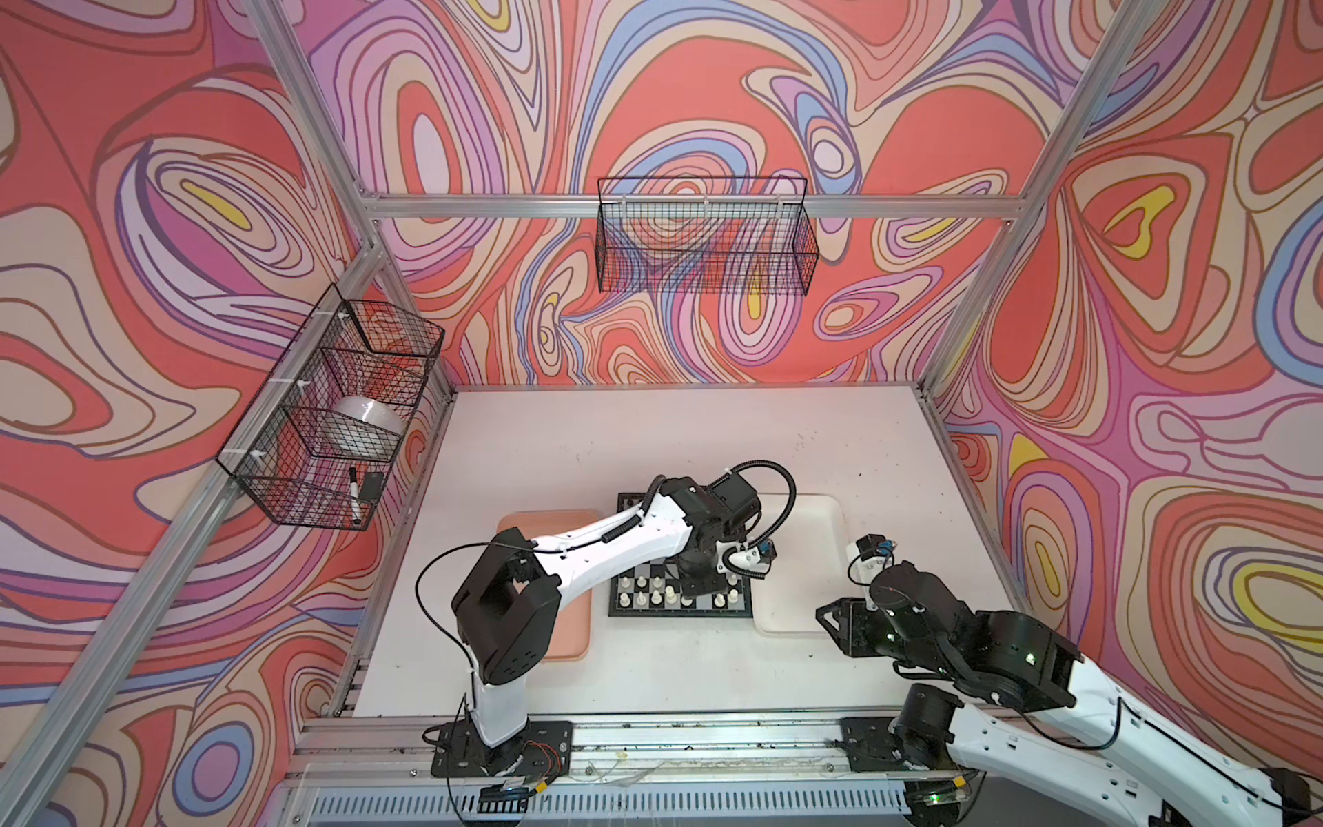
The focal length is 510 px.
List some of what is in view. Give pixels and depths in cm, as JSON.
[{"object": "white roll in basket", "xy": [362, 426], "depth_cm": 71.1}]
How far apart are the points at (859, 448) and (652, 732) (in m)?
0.719
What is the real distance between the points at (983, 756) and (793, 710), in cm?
27.3
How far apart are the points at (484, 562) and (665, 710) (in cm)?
45.4
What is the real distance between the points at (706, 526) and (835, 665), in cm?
42.0
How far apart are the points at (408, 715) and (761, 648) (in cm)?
56.5
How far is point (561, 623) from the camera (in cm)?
87.8
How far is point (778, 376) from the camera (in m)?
1.265
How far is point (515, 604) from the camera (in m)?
0.458
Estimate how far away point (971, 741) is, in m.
0.617
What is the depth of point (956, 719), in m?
0.643
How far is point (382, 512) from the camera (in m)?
1.003
